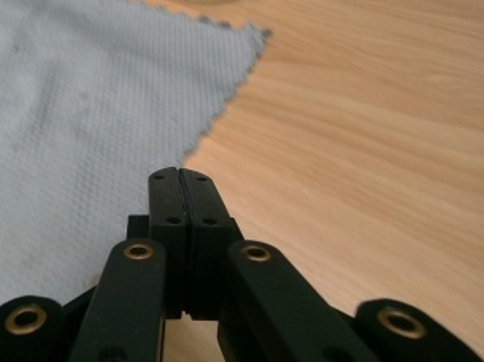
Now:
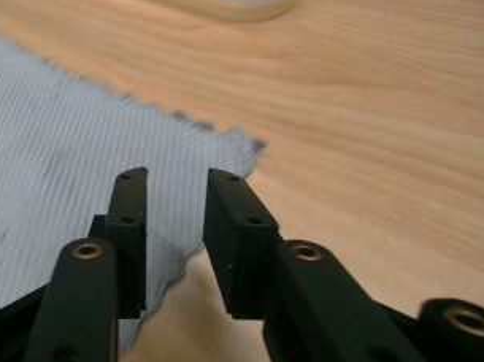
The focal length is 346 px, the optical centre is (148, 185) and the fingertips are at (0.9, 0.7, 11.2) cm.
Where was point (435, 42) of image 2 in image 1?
[370, 28]
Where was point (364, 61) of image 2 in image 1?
[305, 42]
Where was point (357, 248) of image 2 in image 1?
[275, 197]
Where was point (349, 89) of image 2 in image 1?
[289, 66]
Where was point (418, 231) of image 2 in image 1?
[328, 184]
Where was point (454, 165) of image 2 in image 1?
[366, 132]
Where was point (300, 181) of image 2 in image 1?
[233, 142]
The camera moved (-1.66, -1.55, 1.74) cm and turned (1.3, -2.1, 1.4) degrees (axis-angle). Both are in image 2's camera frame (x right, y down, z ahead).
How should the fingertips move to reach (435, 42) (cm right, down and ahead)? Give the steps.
Match in image 1: (370, 28)
Lens distortion: small
Corrected for the turn = (370, 28) rotated by (-1.3, 2.1, -1.4) degrees = (382, 28)
Shift in x = 382 - 435 = -53 px
Pixels from centre = 382 - 148 = 234 px
Depth = (focal length * move right - pixels from centre * move ahead) / shift = (346 * (-1.66) - 234 * 1.74) / (-53) = (-574.36 - 407.16) / (-53) = -981.52 / (-53) = 18.5 cm
Right of the camera: about 15.5 cm
Down from the camera: about -7.7 cm
From the fingertips = (right, down, depth) - fingertips = (15.5, -7.7, 18.5) - (0.9, 0.7, 11.2) = (14.6, -8.4, 7.3) cm
Between the fingers? no
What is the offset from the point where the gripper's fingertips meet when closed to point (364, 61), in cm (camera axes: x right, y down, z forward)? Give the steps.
Match in image 1: (305, 42)
Lens distortion: small
Corrected for the turn = (305, 42) rotated by (-1.3, 2.1, -1.4) degrees = (316, 45)
Shift in x = 316 - 364 = -48 px
Pixels from centre = 316 - 148 = 168 px
Depth = (focal length * move right - pixels from centre * move ahead) / shift = (346 * (-1.66) - 168 * 1.74) / (-48) = (-574.36 - 292.32) / (-48) = -866.68 / (-48) = 18.1 cm
Right of the camera = (x - centre x) * depth / focal length = (364 - 148) * 18.1 / 346 = 11.3 cm
Down from the camera = (y - centre y) * depth / focal length = (61 - 185) * 18.1 / 346 = -6.5 cm
From the fingertips = (right, down, depth) - fingertips = (11.3, -6.5, 18.1) - (0.9, 0.7, 11.2) = (10.4, -7.2, 6.9) cm
Between the fingers? no
